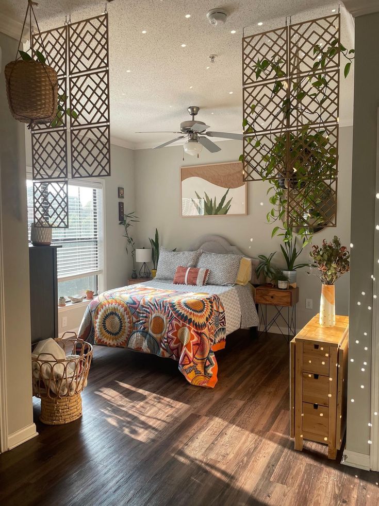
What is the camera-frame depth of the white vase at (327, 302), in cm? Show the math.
Edges: (327, 284), (327, 327)
Actual size parallel to the image plane ≈ 30.2 cm
Size in the image = 327 - 284 = 43 px
Focal length ≈ 400 px
Distance from the camera = focal length × actual size / size in the image = 400 × 30.2 / 43 = 280.9 cm
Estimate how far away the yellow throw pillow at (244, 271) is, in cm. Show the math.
Edges: (248, 257), (242, 285)
Actual size parallel to the image plane ≈ 36.4 cm
Size in the image = √((248 - 242)² + (285 - 257)²) = 29 px
Distance from the camera = focal length × actual size / size in the image = 400 × 36.4 / 29 = 502.1 cm
